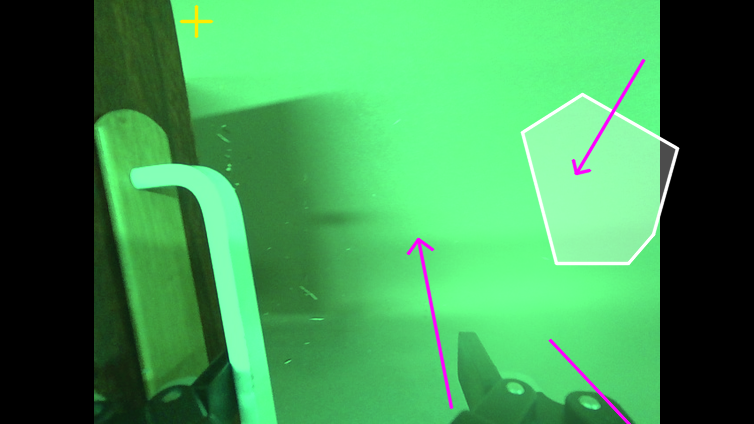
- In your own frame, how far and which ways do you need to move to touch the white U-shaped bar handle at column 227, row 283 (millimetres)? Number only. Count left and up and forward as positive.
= (40, 44, -48)
